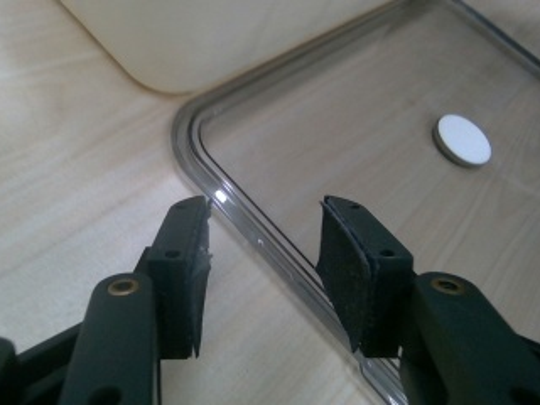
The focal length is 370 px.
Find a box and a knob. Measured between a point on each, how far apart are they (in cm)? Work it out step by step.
Box: at (210, 32), depth ≈ 14.5 cm
Knob: at (463, 140), depth ≈ 21.0 cm
Gap in the image plane ≈ 14.7 cm
Depth gap = 21.0 - 14.5 = 6.5 cm
Total distance = √(gap in the image plane² + depth gap²) = √(14.7² + 6.5²) = 16.1 cm
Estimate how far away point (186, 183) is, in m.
0.15
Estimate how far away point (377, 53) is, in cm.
24.1
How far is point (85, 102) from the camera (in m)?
0.16
